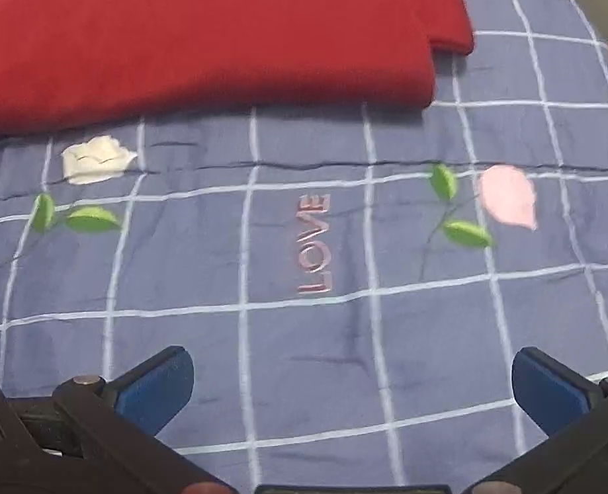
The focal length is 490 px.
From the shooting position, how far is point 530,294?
26.0 cm

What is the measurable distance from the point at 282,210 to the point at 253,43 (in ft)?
0.351

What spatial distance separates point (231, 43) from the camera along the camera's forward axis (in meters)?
0.284

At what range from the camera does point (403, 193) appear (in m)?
0.281

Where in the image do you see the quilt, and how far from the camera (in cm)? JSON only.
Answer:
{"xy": [314, 241], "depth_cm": 26.6}

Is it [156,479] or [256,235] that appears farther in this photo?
[256,235]

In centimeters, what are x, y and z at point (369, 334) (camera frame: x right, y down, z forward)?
(3.3, 4.5, 24.7)

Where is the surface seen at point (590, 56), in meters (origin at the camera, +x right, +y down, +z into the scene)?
(0.233, -0.158, 0.336)

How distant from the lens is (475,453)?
226 millimetres

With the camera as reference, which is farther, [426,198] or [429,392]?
[426,198]

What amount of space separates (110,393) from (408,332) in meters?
0.182

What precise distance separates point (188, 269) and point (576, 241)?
0.234m

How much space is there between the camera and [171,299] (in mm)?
246

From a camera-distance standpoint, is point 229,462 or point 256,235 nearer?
point 229,462

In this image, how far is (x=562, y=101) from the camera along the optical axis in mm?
319

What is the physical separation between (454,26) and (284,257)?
0.197 meters

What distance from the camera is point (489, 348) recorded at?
24.7cm

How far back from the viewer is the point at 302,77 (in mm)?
279
